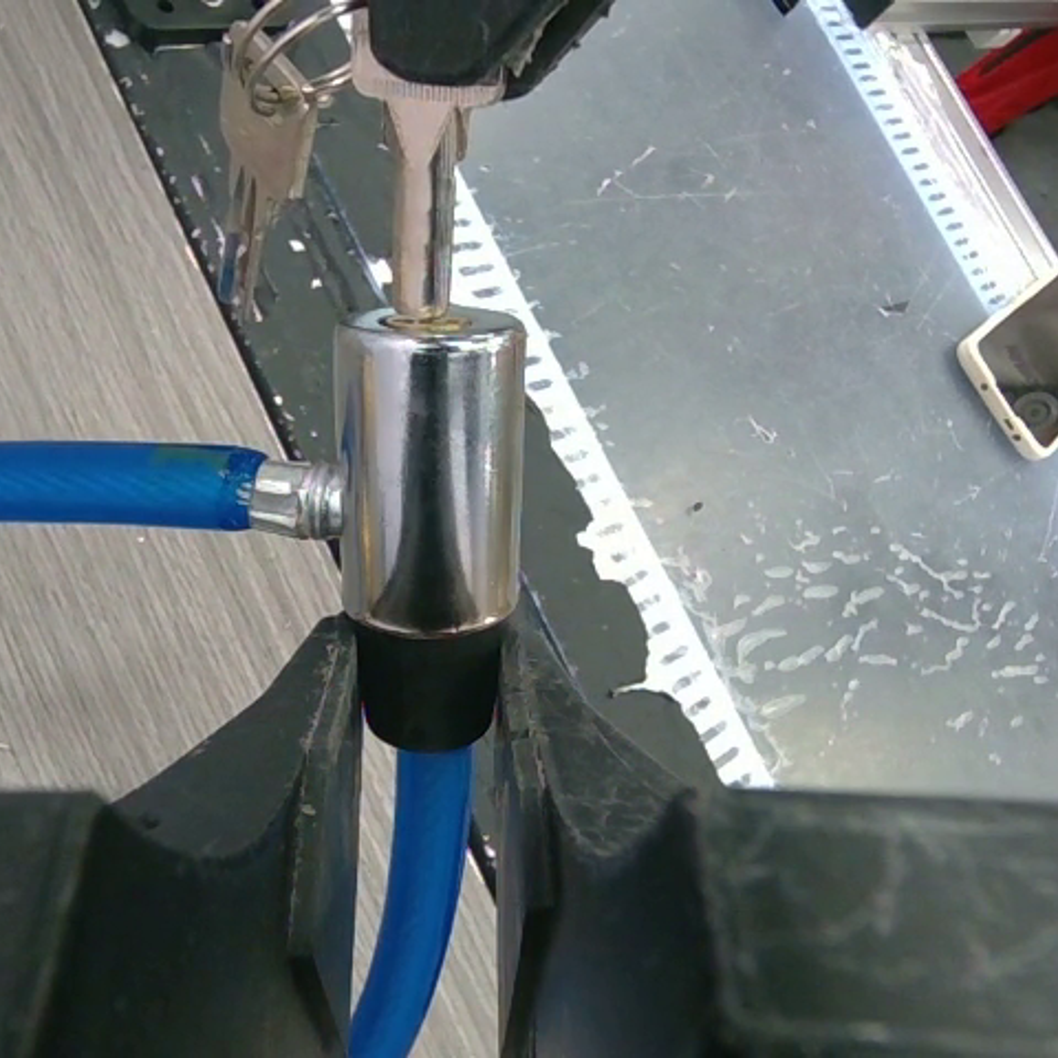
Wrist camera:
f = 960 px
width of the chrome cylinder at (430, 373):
0.9 in
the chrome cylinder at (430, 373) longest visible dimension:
1.6 in
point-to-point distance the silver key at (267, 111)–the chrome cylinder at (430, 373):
1.5 in
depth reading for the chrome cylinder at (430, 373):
4.4 in
